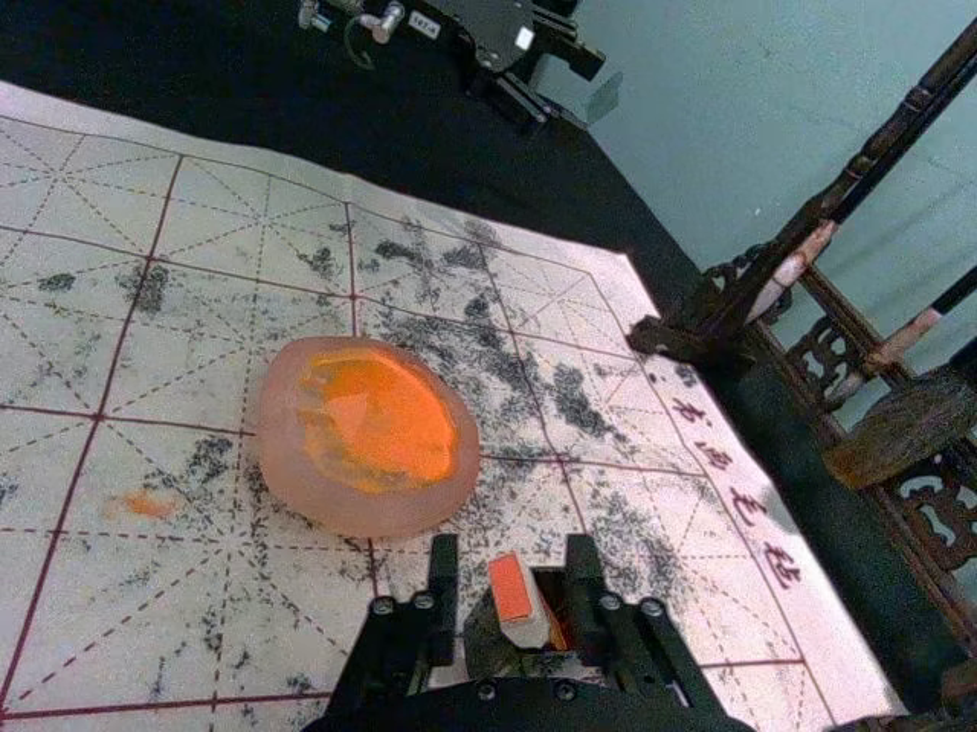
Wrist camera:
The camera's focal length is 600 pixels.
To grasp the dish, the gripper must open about 9.3 cm.
